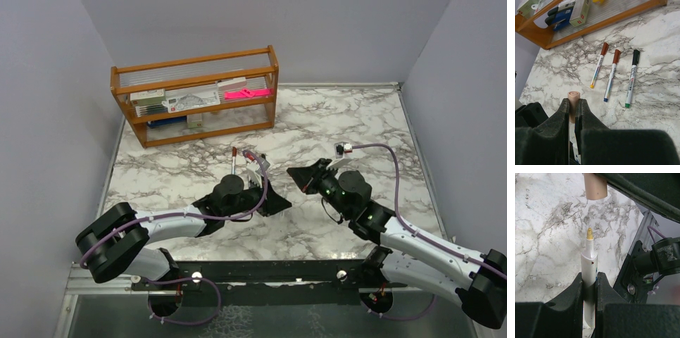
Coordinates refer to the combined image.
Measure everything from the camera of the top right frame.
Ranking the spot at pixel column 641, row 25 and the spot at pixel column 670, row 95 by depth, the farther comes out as the spot at pixel column 641, row 25.
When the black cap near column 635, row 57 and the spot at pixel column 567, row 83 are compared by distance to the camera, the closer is the black cap near column 635, row 57.
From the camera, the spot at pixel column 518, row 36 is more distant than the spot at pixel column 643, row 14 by 10.8 in.
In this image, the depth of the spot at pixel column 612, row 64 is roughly 15.8 in.
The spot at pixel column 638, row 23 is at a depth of 16.1 in.
